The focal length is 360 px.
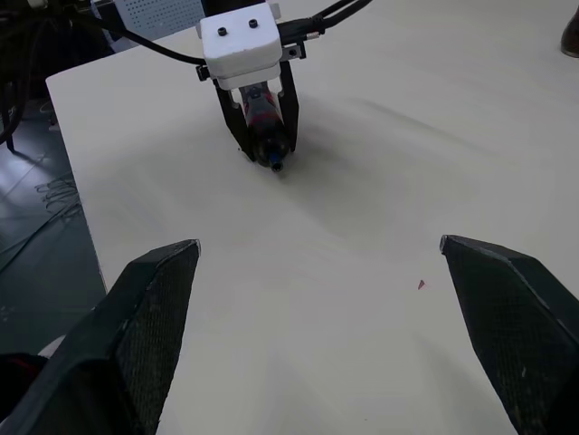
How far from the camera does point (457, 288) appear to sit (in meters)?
0.096

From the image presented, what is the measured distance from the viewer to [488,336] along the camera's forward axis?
0.079 metres

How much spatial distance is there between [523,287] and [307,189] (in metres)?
0.222

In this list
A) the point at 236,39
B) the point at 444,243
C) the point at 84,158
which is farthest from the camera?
the point at 84,158

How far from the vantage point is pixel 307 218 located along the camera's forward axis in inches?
10.32

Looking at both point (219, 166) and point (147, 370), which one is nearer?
point (147, 370)

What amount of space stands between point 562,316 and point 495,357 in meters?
0.021

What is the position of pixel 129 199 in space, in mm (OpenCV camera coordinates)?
(-138, -16, 314)

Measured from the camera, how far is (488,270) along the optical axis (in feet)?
0.261

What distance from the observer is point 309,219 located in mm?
261

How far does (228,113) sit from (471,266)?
0.812 ft

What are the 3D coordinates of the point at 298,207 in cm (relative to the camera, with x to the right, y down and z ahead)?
(1.1, -0.8, 27.2)

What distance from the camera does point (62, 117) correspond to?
1.516 ft

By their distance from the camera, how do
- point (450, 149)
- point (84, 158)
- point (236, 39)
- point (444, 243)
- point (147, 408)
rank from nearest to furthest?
point (147, 408) → point (444, 243) → point (236, 39) → point (450, 149) → point (84, 158)

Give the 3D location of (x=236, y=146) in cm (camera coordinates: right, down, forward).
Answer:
(-4.7, -6.9, 34.2)

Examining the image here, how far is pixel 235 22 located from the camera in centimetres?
21.0

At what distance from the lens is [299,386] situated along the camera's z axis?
17.1 cm

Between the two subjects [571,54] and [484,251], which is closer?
[484,251]

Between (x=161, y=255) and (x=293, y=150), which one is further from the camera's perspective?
(x=293, y=150)

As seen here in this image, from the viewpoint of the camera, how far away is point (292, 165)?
12.19 inches

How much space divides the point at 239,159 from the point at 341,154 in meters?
0.093

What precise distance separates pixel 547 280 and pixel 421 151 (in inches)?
9.64

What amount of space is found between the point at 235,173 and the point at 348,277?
5.82 inches
